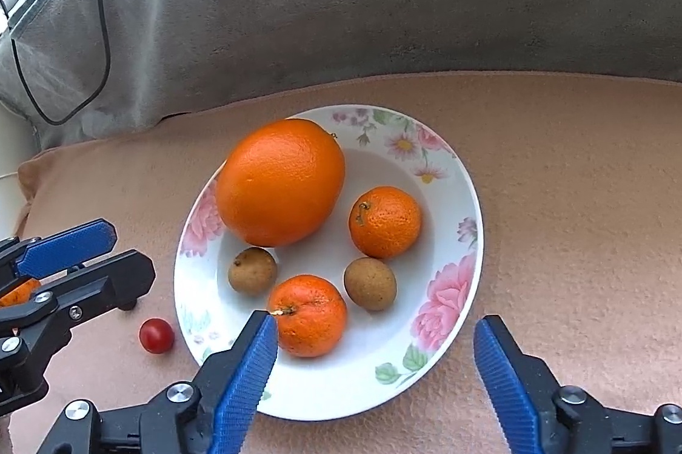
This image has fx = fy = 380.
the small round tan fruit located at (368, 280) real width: 2.6 centimeters.
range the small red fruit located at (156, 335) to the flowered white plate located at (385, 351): 15.6 centimeters.
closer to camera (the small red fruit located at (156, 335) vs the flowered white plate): The flowered white plate.
